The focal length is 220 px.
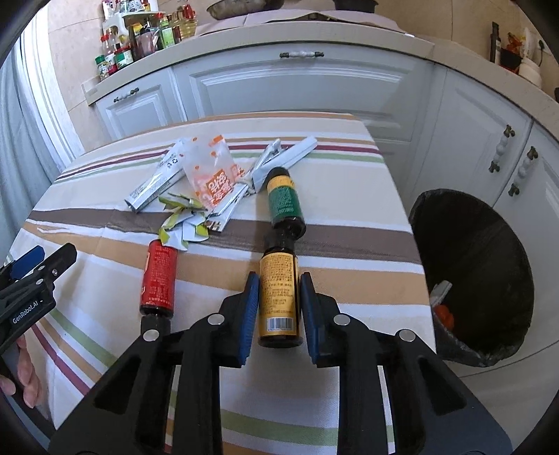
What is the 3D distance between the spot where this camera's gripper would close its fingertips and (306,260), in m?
0.025

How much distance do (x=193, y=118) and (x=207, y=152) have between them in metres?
0.579

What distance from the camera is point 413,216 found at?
9.66 inches

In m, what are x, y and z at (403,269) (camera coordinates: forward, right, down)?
(0.130, 0.085, 0.030)

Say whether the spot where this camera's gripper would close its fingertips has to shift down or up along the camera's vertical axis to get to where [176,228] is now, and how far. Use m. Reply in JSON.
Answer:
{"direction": "up", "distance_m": 0.034}

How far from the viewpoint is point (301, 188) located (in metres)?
0.191

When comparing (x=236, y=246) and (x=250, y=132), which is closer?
(x=236, y=246)

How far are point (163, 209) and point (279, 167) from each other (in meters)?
0.120

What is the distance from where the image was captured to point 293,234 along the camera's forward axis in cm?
14.3

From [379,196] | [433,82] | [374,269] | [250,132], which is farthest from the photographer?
[433,82]

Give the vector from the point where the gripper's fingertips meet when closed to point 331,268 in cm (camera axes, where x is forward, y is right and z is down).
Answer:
(0.8, 3.2, -0.8)

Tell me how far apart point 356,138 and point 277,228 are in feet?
0.613

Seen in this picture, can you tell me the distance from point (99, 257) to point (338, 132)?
0.319 metres

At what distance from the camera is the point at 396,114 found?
22.10 inches

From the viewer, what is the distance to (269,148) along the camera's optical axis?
20.1 centimetres

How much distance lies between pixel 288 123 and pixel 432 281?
0.400 metres

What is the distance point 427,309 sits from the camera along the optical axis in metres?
0.108

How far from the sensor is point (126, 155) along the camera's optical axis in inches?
11.73

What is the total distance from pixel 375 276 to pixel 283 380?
0.086 metres

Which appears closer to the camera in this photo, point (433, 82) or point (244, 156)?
point (244, 156)

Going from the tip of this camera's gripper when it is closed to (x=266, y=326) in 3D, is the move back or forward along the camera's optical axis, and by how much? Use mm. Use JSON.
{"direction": "back", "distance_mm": 32}

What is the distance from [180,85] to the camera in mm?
520

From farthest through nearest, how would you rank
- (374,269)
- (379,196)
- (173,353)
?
(379,196) → (374,269) → (173,353)

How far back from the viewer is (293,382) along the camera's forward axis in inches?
3.68

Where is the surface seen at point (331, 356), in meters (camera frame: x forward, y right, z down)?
(0.065, 0.018, 0.046)

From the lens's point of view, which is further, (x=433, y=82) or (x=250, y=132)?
(x=433, y=82)

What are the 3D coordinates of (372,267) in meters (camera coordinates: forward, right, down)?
(0.134, 0.062, 0.028)
